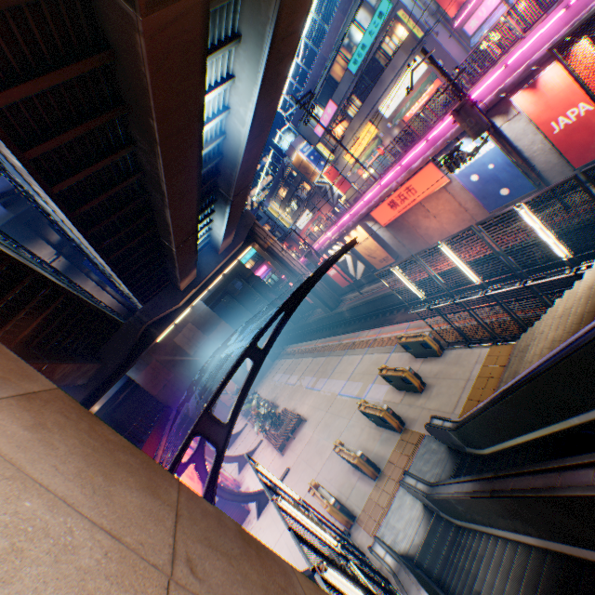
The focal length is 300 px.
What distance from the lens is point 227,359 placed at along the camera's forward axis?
681 inches

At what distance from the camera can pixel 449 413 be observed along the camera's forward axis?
11.0 metres

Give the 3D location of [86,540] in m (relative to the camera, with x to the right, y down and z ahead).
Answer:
(-1.02, 1.18, 1.44)

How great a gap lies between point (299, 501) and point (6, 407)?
30.6ft

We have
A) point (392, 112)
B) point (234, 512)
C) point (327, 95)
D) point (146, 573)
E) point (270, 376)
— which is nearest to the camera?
point (146, 573)

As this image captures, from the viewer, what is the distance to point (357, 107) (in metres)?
30.3

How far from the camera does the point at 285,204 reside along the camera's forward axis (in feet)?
176

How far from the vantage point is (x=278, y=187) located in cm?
5144

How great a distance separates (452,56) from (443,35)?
5.91 ft

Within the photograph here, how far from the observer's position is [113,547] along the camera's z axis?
1533 mm

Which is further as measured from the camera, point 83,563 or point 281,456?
point 281,456

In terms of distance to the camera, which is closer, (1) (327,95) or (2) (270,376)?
(1) (327,95)

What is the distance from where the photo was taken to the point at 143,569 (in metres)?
1.55

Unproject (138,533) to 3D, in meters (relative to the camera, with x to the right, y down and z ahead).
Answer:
(-0.95, 1.41, 1.78)

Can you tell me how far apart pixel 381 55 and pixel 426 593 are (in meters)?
32.8

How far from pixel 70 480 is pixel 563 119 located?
18.5m

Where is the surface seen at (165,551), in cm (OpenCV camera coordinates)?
(-80, 155, 181)

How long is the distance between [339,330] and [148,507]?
31077 millimetres

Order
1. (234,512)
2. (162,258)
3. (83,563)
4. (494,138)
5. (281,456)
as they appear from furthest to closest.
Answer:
1. (162,258)
2. (281,456)
3. (234,512)
4. (494,138)
5. (83,563)

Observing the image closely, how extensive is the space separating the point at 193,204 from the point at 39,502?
16288mm

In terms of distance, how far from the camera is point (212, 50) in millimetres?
10828

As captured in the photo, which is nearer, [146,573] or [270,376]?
[146,573]

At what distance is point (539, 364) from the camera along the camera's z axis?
498cm
